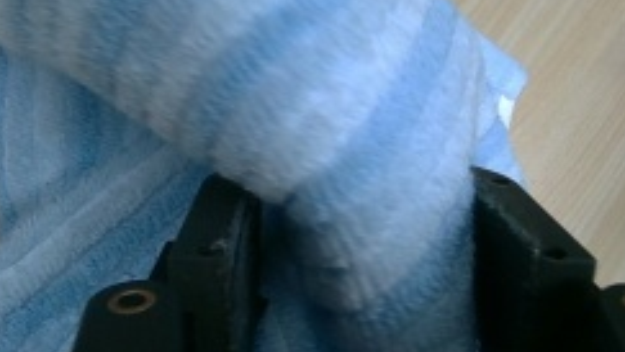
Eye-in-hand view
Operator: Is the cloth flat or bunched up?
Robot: The cloth is bunched up between the gripper's fingers.
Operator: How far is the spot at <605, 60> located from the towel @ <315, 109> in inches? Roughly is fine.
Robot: 8 in.
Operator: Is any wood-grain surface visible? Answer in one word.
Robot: Yes
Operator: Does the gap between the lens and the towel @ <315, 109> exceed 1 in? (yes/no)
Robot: Yes.
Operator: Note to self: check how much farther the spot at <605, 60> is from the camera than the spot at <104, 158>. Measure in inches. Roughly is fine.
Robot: 4 in.
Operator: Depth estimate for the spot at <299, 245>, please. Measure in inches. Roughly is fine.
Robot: 3 in.
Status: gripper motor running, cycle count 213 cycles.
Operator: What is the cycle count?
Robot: 213 cycles
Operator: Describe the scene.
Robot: A black gripper is holding a soft, blue striped cloth between its two fingers. The cloth fills most of the view, and a light wood-grain surface shows at the right.
